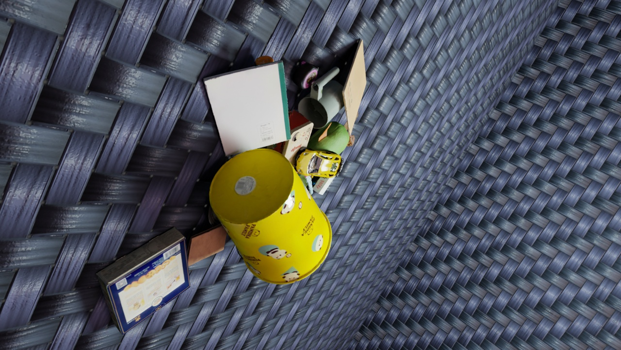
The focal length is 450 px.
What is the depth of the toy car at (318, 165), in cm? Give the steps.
Endpoints: (295, 161), (341, 167)
Actual size ≈ 11.7 cm
Apparent size = √((341 - 295)² + (167 - 161)²) = 46 px
Distance = focal length · actual size / apparent size = 450 · 11.7 / 46 = 114.5 cm
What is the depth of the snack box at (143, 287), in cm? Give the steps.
Endpoints: (106, 302), (186, 249)
Actual size ≈ 20.6 cm
Apparent size = √((186 - 106)² + (302 - 249)²) = 96 px
Distance = focal length · actual size / apparent size = 450 · 20.6 / 96 = 96.6 cm
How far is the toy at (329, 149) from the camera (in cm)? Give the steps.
Endpoints: (344, 125), (302, 179)
Actual size ≈ 18.6 cm
Apparent size = √((344 - 302)² + (179 - 125)²) = 68 px
Distance = focal length · actual size / apparent size = 450 · 18.6 / 68 = 123.1 cm
